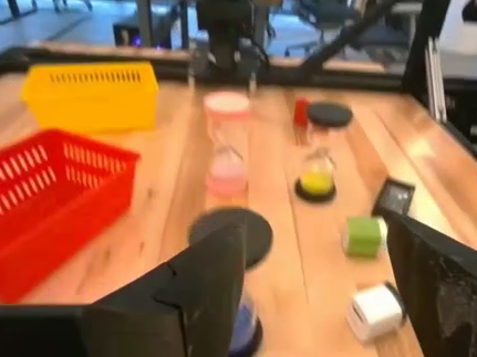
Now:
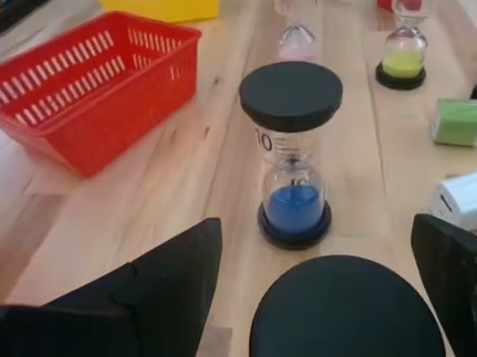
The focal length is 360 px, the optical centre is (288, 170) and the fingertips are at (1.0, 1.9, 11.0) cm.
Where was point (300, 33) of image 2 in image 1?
[230, 154]
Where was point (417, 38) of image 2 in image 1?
[328, 161]
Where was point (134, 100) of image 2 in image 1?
[73, 223]
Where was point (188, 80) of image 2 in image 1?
[125, 196]
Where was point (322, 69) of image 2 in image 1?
[256, 216]
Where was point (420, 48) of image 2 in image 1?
[330, 170]
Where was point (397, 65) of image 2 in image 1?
[313, 184]
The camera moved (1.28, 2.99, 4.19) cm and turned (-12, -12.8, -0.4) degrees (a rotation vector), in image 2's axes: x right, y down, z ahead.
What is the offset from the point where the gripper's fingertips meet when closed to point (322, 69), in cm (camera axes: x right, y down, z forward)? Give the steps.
In image 1: (256, 216)
Lens distortion: small
Without the rotation = (256, 216) rotated by (12, 12.8, 0.4) degrees = (337, 140)
Parallax in y = 140 − 69 = 71 px
Pixels from centre = 140 − 170 = -30 px
Depth = (focal length × move down − pixels from centre × move ahead) ÷ parallax = (360 × 2.99 − (-30) × 4.19) ÷ 71 = (1076.4 − (-125.7)) ÷ 71 = 1202.1 ÷ 71 = 16.9 cm
Right of the camera = (x − centre x) × depth ÷ focal length = (322 − 288) × 16.9 ÷ 360 = 1.6 cm
Down from the camera = (y − centre y) × depth ÷ focal length = (69 − 170) × 16.9 ÷ 360 = -4.7 cm
Offset = (right, down, depth) − fingertips = (1.6, -4.7, 16.9) − (1.0, 1.9, 11.0) = (0.6, -6.6, 5.9) cm
Between the fingers? no
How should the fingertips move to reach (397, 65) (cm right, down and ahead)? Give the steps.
In image 1: (313, 184)
Lens distortion: small
Without the rotation = (313, 184) rotated by (12, 12.8, 0.4) degrees = (398, 107)
Parallax in y = 107 − 65 = 42 px
Pixels from centre = 107 − 170 = -63 px
Depth = (focal length × move down − pixels from centre × move ahead) ÷ parallax = (360 × 2.99 − (-63) × 4.19) ÷ 42 = (1076.4 − (-263.97)) ÷ 42 = 1340.37 ÷ 42 = 31.9 cm
Right of the camera = (x − centre x) × depth ÷ focal length = (397 − 288) × 31.9 ÷ 360 = 9.7 cm
Down from the camera = (y − centre y) × depth ÷ focal length = (65 − 170) × 31.9 ÷ 360 = -9.3 cm
Offset = (right, down, depth) − fingertips = (9.7, -9.3, 31.9) − (1.0, 1.9, 11.0) = (8.7, -11.2, 20.9) cm
Between the fingers? no
